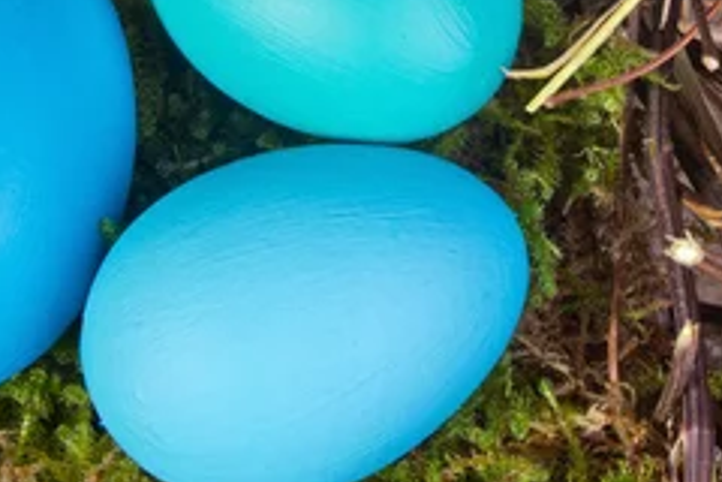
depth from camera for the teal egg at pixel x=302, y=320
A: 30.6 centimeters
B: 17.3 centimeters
A
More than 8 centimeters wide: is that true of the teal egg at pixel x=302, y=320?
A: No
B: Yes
A
